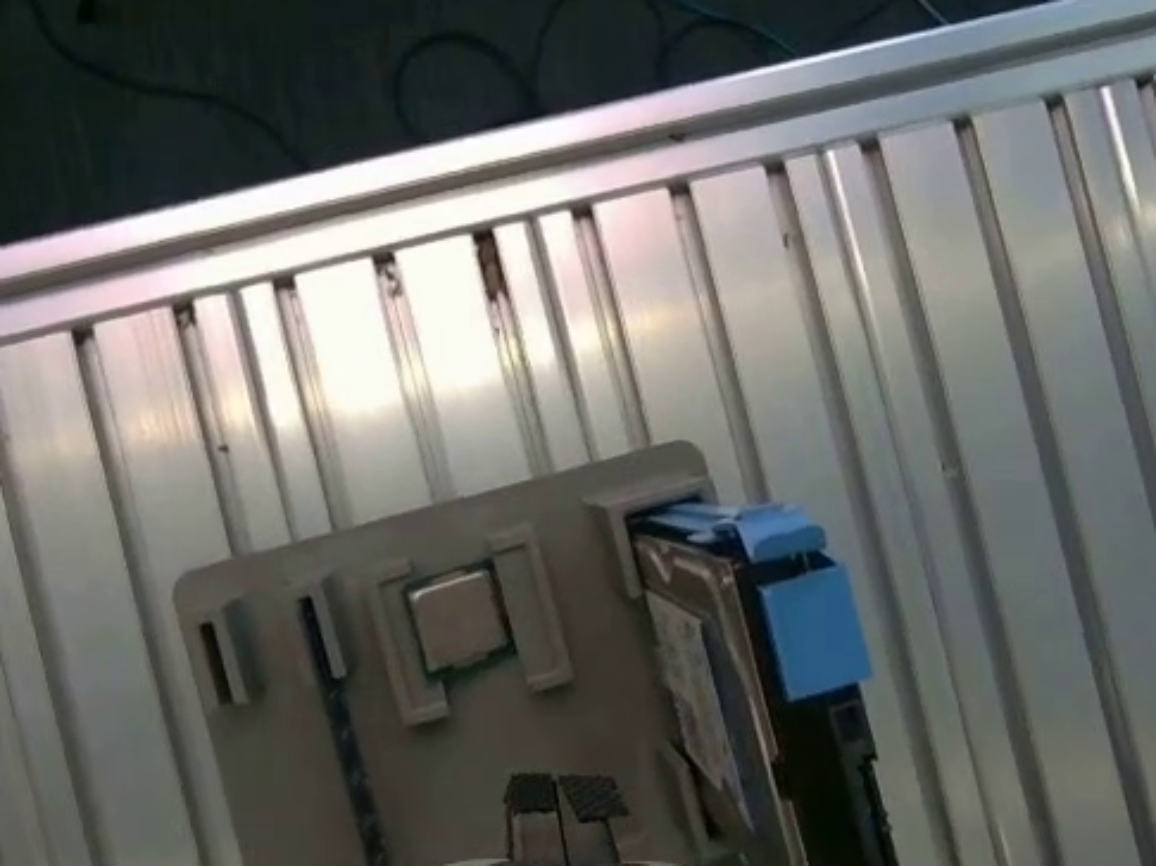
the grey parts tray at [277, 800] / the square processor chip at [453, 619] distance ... 0.096 m
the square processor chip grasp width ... 0.032 m
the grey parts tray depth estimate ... 0.352 m
